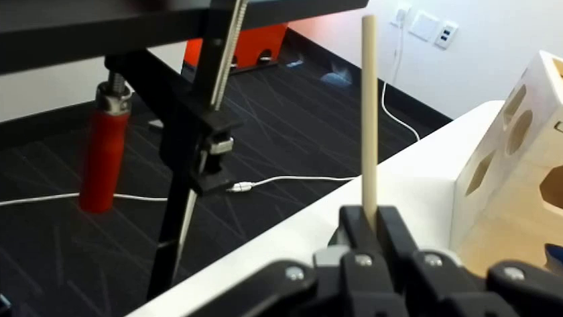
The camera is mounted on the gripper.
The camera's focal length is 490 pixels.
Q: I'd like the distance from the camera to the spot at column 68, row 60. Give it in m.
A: It's roughly 0.177 m from the lens.
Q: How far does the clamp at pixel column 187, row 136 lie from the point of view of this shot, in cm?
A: About 24.7 cm from the camera.
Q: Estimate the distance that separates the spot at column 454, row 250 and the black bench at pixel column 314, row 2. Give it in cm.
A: Looks like 21.8 cm.
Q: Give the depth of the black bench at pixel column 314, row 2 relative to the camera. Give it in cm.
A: Depth: 30.8 cm.
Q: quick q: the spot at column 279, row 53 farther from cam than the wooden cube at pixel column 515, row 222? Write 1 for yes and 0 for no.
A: 1
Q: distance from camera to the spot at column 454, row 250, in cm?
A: The camera is 38.4 cm from the spot at column 454, row 250.
